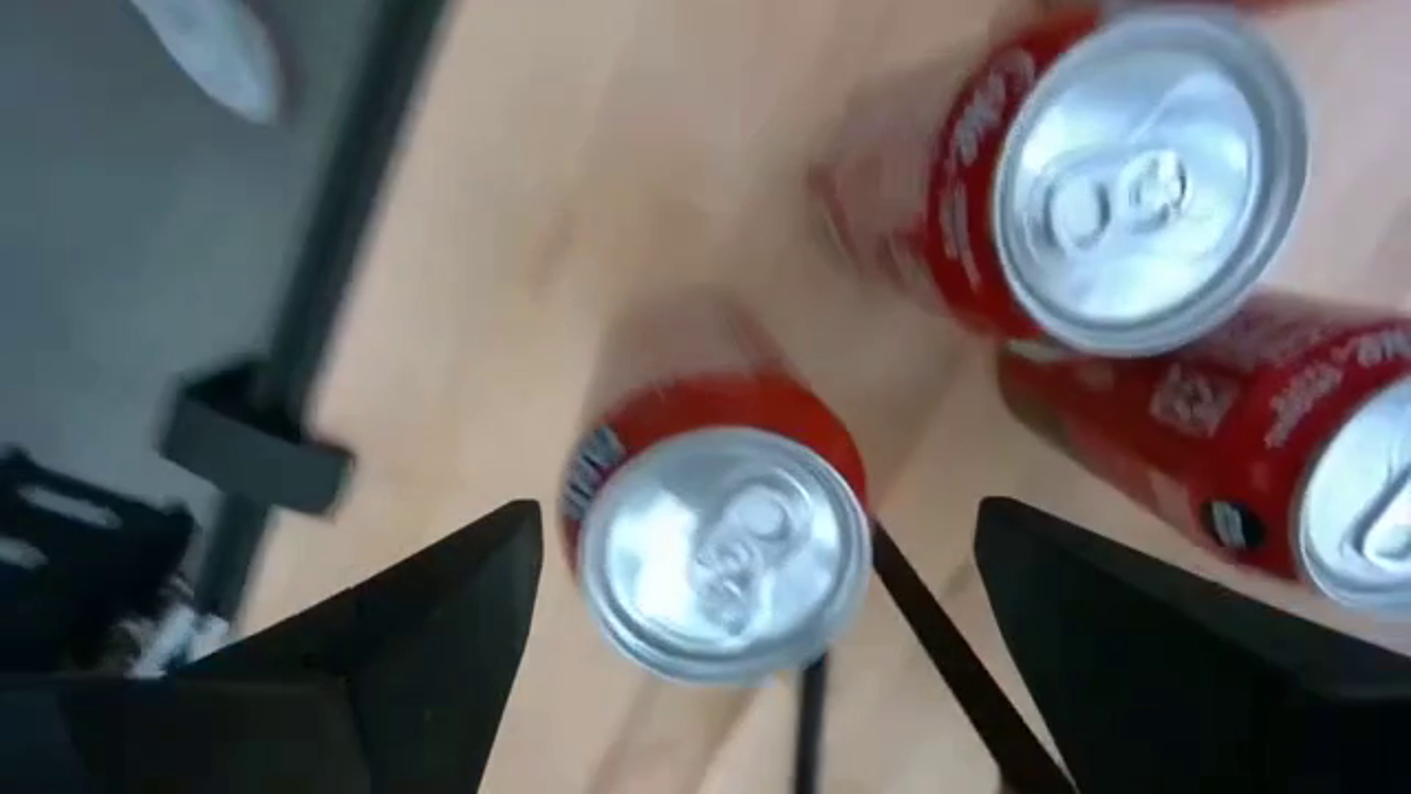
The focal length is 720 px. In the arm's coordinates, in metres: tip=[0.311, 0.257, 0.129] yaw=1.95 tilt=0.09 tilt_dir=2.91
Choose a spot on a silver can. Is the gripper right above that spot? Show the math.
Silver can: pixel (728, 537)
Spot straight below the gripper: (755, 480)
Error right in the image ≈ -0.005 m
Error up in the image ≈ -0.011 m
Image right, in the arm's axes = (cos(yaw), sin(yaw)) = (cos(1.95), sin(1.95)) = (-0.370, 0.929)
Image up, in the arm's axes = (-sin(yaw), cos(yaw)) = (-0.929, -0.370)
Move = error right × image right + error up × image up = -0.005 × (-0.370, 0.929) + (-0.011) × (-0.929, -0.370) = (0.012, -0.001) m
Goal = tip + move = (0.311, 0.257) + (0.012, -0.001) = (0.323, 0.256) m
Length of the move = √(0.012² + (-0.001)²) = 0.012 m
Lined up (within 0.02 m)? 0.012 < 0.02, so yes
